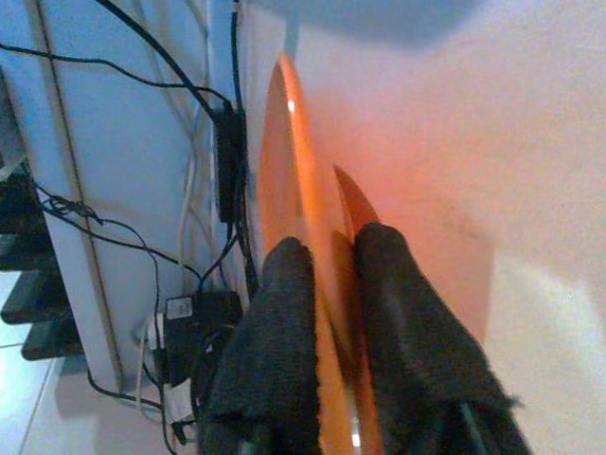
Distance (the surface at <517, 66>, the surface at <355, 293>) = 7 cm.
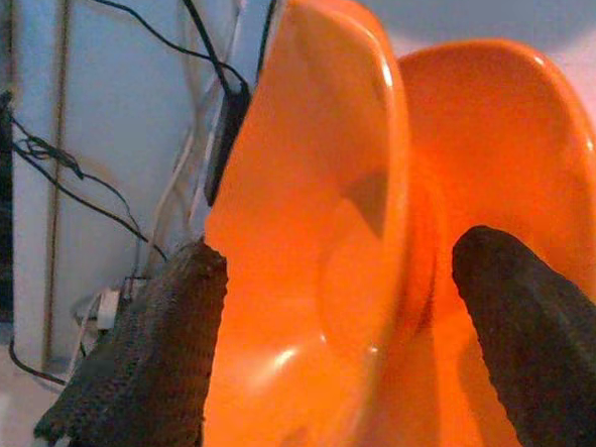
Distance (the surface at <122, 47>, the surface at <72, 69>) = 6 cm.
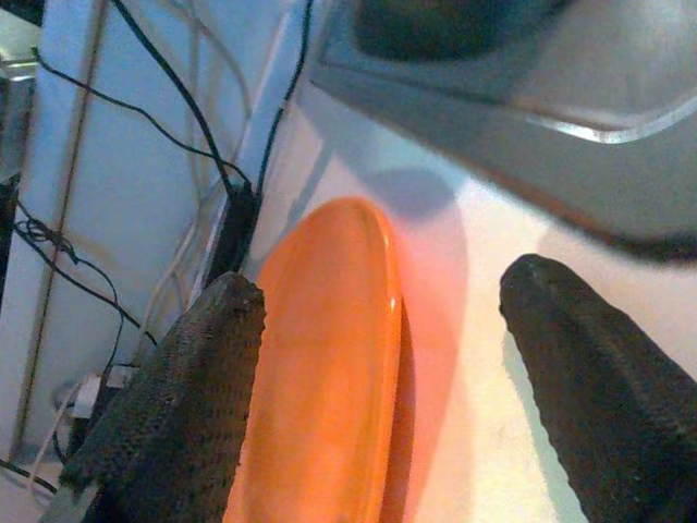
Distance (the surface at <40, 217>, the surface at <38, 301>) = 11 cm.
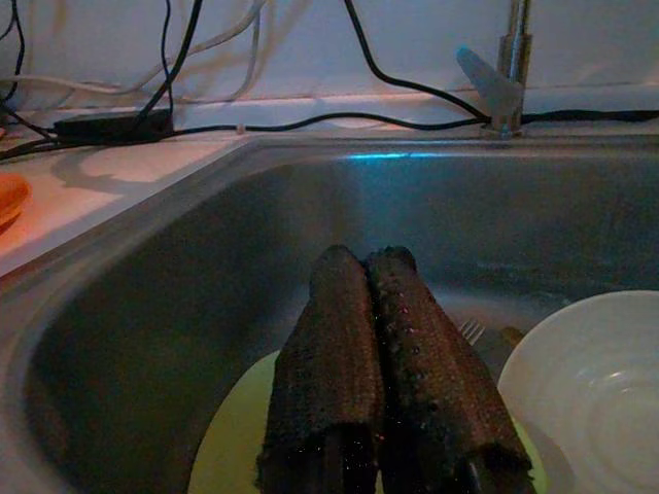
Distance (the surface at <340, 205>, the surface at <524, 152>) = 18 cm.
